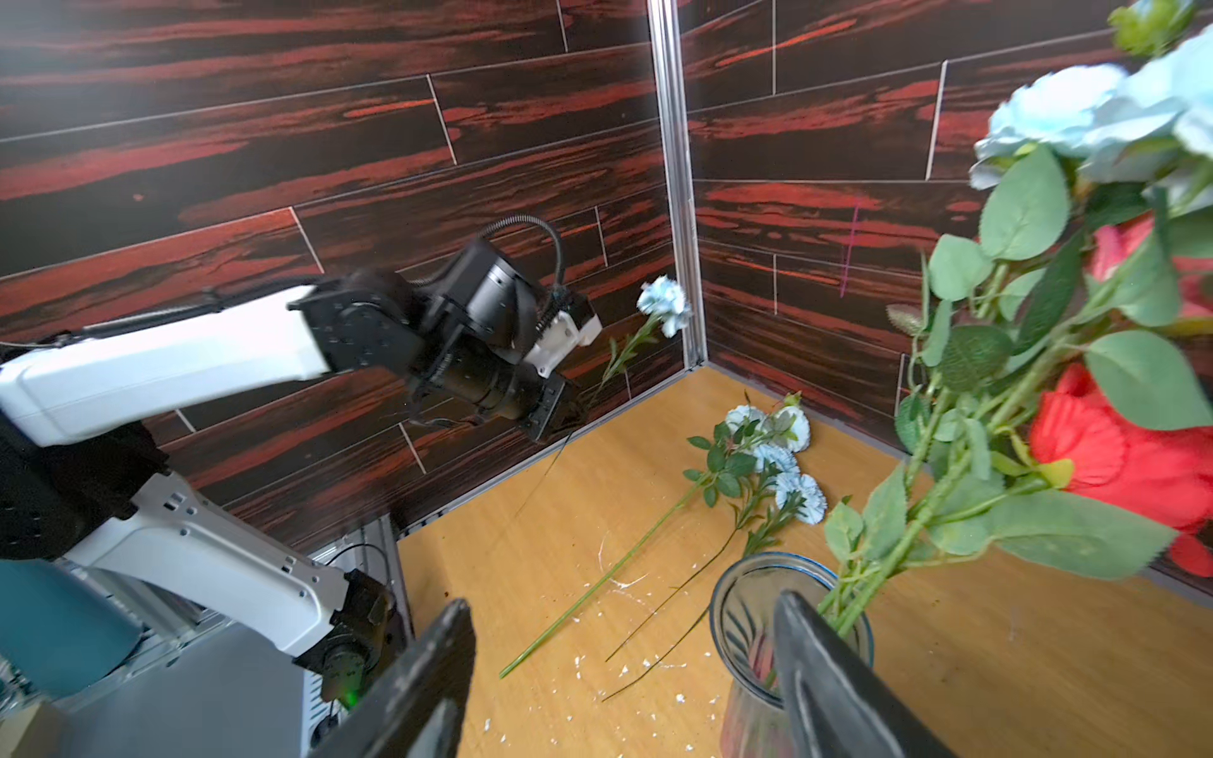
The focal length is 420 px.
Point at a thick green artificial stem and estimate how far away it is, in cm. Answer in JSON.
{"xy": [701, 485], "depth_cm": 68.6}
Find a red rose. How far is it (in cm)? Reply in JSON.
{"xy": [1076, 430], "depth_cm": 19.2}
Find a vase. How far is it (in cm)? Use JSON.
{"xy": [735, 619], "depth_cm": 31.5}
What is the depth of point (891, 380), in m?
0.653
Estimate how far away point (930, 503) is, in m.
0.239
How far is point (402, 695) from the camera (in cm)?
7.4
